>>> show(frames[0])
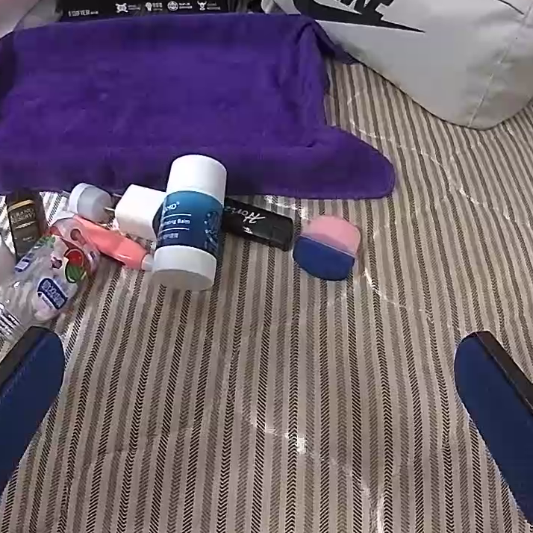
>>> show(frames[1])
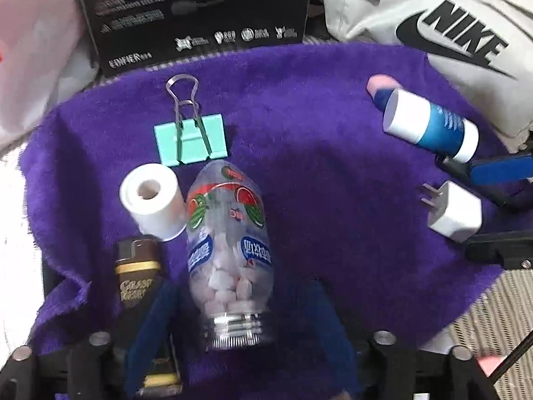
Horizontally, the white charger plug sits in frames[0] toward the left.
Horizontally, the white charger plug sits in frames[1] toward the right.
